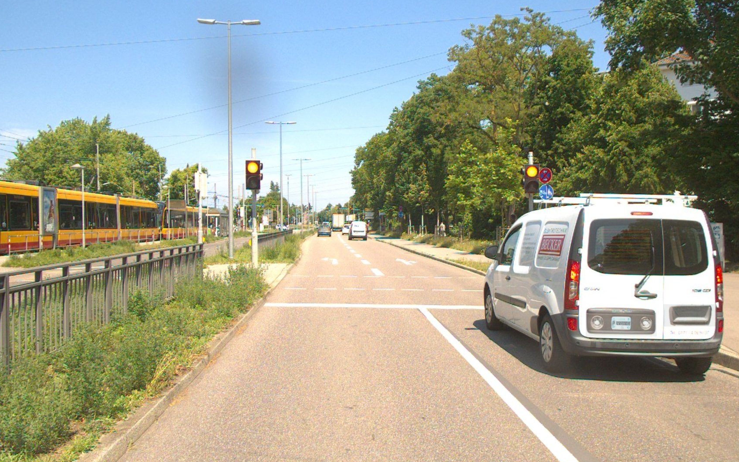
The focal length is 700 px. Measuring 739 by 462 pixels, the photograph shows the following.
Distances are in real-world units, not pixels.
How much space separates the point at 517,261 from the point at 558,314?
183cm

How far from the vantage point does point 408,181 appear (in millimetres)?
70860

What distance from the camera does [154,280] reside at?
35.9 ft

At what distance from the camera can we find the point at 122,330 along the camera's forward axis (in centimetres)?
826

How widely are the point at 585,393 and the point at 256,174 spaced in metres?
13.1

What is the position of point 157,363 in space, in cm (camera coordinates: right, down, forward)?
(-188, 112, 623)

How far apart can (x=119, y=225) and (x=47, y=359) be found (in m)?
44.4

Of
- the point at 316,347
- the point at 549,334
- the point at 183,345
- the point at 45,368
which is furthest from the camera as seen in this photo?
the point at 316,347

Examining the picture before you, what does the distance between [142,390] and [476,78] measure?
149 ft

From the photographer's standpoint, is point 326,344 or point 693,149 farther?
point 693,149

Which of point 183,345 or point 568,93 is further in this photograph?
point 568,93

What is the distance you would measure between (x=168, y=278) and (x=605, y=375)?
7.68 metres

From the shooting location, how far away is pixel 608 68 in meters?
20.7

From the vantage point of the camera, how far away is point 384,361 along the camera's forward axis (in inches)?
316

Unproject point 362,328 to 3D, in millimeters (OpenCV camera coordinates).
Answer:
(-96, 1379, 10468)

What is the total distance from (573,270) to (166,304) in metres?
6.74

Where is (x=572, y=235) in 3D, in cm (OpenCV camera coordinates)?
(213, 4, 738)

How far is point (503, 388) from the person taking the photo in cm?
679

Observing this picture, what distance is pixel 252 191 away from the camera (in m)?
18.4

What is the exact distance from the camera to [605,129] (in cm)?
4102

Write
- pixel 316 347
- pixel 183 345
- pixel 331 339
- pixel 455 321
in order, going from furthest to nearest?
pixel 455 321
pixel 331 339
pixel 316 347
pixel 183 345

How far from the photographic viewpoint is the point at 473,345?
29.4ft

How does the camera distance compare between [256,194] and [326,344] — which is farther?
[256,194]
